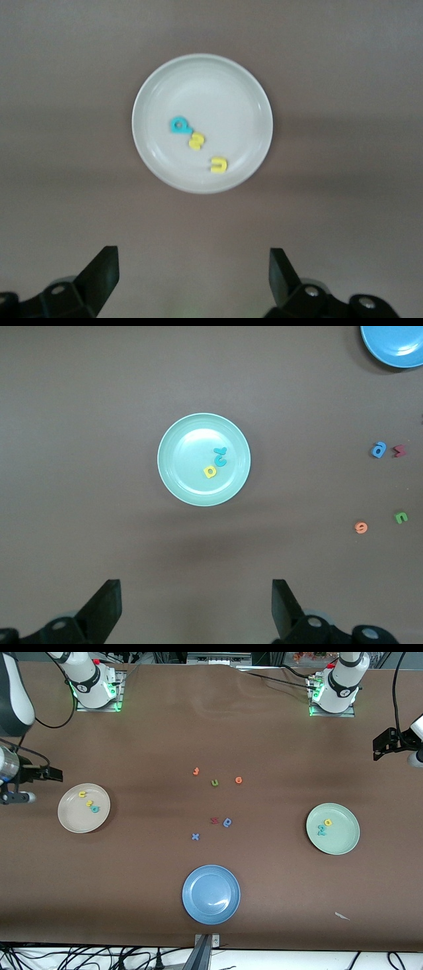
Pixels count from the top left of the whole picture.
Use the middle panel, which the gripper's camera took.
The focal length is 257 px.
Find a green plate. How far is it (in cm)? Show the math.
Location: (185, 438)
Edges: (157, 459), (250, 459)
Apparent size = 250 − 157 = 93 px
Actual size ≈ 19.7 cm
Distance from the camera = focal length × actual size ÷ apparent size = 257 × 19.7 ÷ 93 = 54.4 cm
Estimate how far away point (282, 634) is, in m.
0.125
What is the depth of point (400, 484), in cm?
57.9
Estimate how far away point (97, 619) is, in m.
0.120
